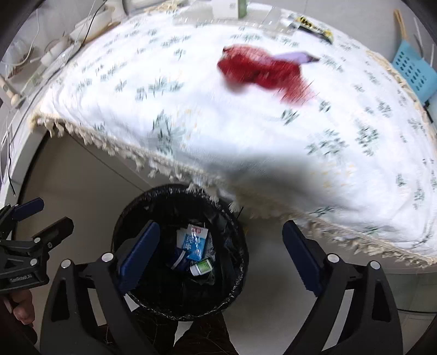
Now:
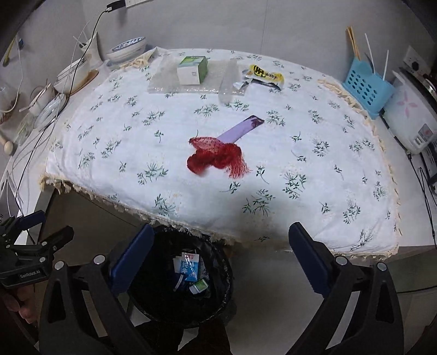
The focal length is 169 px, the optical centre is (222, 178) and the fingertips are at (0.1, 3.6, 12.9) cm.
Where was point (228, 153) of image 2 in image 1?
[283, 67]
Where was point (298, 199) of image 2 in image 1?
[374, 157]
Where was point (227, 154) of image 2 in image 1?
[282, 68]
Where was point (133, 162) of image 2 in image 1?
[136, 79]
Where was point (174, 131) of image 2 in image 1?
[202, 51]
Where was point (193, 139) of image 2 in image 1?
[229, 48]
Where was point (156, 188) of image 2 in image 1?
[159, 104]
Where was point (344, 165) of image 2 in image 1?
[408, 137]
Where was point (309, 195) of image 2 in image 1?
[383, 157]
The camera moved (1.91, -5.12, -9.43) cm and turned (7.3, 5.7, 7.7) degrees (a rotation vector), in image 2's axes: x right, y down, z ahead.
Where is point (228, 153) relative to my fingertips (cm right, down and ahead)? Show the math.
Same point in image 1: (283, 67)
Lens distortion: too large to triangulate
Estimated depth ≈ 22.6 cm
Right of the camera = (x − centre x) × depth ÷ focal length = (228 − 222) × 22.6 ÷ 169 = 0.8 cm
Down from the camera = (y − centre y) × depth ÷ focal length = (153 − 178) × 22.6 ÷ 169 = -3.3 cm
Offset = (right, down, depth) − fingertips = (0.8, -3.3, 22.6) − (0.1, 3.6, 12.9) = (0.7, -6.9, 9.7) cm
Between the fingers? no
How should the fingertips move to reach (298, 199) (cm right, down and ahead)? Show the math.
Same point in image 1: (374, 157)
Lens distortion: too large to triangulate
Estimated depth ≈ 21.7 cm
Right of the camera ≈ 10.6 cm
Down from the camera ≈ 2.9 cm
Offset = (right, down, depth) − fingertips = (10.6, 2.9, 21.7) − (0.1, 3.6, 12.9) = (10.5, -0.7, 8.8) cm
Between the fingers? no
